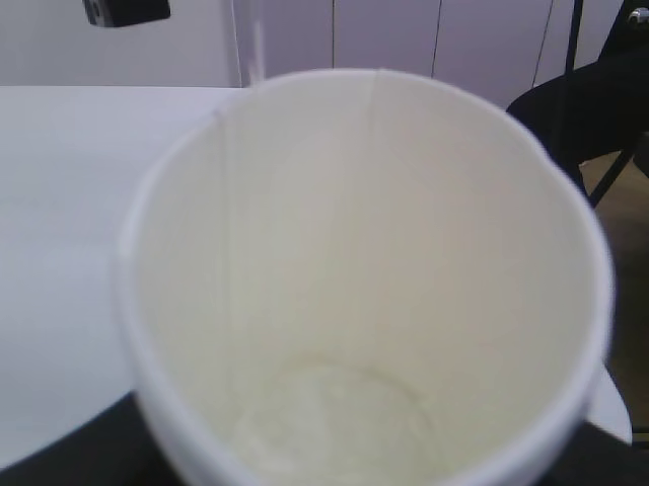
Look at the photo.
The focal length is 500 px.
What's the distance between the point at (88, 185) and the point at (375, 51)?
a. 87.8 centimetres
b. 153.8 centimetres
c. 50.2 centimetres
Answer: b
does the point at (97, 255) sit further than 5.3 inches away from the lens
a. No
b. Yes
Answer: b
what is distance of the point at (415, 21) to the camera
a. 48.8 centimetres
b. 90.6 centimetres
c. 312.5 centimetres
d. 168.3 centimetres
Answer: d
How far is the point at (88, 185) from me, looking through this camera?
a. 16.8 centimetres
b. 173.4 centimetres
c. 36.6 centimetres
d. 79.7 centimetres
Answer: c
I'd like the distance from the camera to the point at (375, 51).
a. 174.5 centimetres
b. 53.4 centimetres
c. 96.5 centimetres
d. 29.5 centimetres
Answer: a
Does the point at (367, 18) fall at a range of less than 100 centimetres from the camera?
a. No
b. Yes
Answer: a
